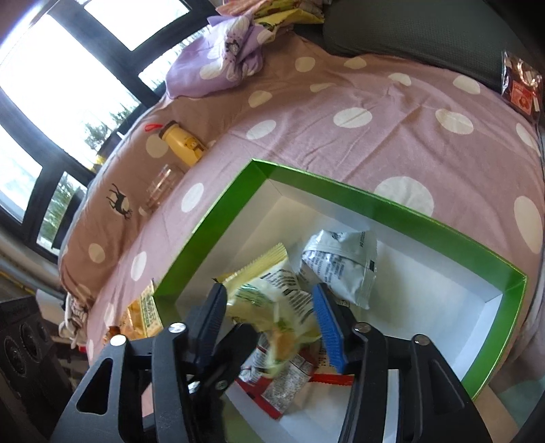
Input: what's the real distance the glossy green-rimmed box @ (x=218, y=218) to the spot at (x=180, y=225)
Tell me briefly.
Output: As the crow flies, the glossy green-rimmed box @ (x=218, y=218) to the spot at (x=180, y=225) is 18.5 cm.
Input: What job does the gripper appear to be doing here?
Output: Handling packets in a box
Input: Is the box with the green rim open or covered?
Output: It is open at the top.
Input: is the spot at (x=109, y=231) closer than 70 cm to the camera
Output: yes
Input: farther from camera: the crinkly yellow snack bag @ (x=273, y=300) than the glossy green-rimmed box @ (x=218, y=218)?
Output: no
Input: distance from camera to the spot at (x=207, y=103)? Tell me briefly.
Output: The spot at (x=207, y=103) is at a depth of 44.1 cm.
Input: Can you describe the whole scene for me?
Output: A black gripper reaches into a white box with a green rim that holds several crumpled packets and wrappers. The box sits on a pinkish-brown cloth with pale polka dots, with more packets and other small items scattered around it. Bright windows with dark frames are visible at the upper left.
